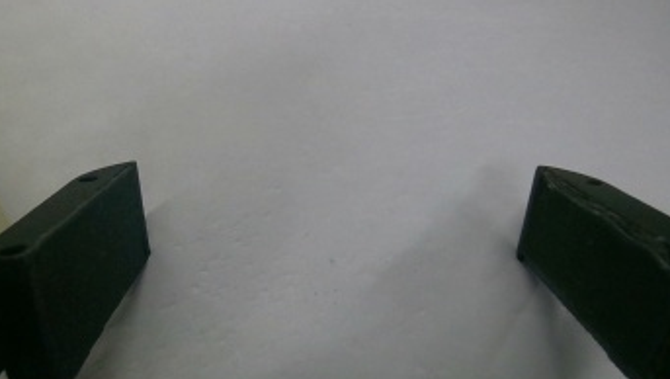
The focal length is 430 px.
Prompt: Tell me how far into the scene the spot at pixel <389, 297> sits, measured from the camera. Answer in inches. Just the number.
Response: 3.8

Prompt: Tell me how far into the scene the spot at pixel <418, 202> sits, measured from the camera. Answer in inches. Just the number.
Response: 4.2

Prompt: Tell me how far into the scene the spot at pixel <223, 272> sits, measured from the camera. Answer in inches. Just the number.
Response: 3.8

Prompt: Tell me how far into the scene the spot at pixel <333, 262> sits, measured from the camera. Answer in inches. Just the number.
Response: 3.9

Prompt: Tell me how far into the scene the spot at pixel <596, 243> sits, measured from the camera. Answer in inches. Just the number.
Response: 2.9

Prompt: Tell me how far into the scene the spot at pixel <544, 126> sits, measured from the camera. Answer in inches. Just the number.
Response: 4.7

